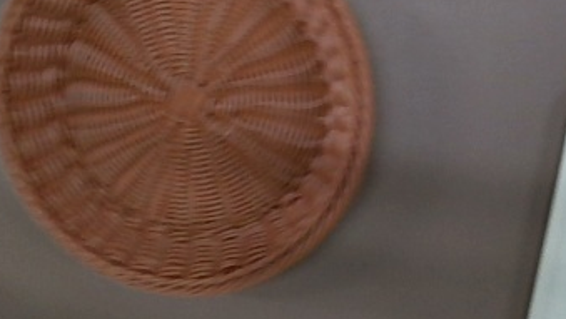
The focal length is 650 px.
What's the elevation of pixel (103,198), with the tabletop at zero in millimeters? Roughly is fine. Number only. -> 20
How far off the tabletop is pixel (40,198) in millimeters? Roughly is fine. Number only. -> 51
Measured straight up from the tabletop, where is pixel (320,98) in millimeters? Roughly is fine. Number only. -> 16
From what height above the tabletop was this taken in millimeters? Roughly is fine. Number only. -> 517
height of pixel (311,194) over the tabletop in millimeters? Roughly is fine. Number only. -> 36
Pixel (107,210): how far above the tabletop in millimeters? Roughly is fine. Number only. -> 25
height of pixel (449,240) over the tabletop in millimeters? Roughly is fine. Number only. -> 0
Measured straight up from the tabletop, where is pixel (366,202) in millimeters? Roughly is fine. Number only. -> 0
